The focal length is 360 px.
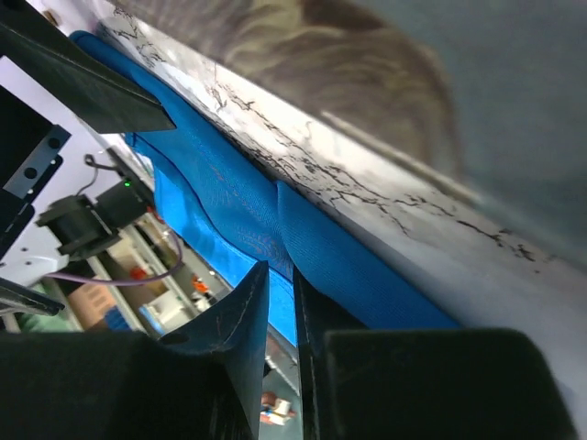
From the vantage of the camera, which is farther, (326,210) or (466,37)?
(326,210)

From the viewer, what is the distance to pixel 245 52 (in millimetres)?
83

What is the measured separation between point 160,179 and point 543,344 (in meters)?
0.230

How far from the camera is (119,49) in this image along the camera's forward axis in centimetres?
16.3

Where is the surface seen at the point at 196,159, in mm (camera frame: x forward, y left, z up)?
(164, 45, 28)

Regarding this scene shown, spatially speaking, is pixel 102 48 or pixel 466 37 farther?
pixel 102 48

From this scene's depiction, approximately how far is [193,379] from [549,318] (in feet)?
0.198

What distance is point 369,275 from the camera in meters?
0.093

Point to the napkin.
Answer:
(229, 197)

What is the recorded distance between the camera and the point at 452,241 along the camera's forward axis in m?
0.069

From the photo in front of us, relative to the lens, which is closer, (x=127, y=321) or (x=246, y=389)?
(x=246, y=389)

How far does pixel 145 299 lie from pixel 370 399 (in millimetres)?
2701

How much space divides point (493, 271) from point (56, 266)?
1.801 ft

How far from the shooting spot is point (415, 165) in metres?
0.064

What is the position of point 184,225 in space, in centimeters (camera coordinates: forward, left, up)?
(26.4, 8.2, -0.2)

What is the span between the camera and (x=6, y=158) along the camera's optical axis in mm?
183

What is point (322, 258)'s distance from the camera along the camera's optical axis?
99mm

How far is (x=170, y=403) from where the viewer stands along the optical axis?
1.72 inches
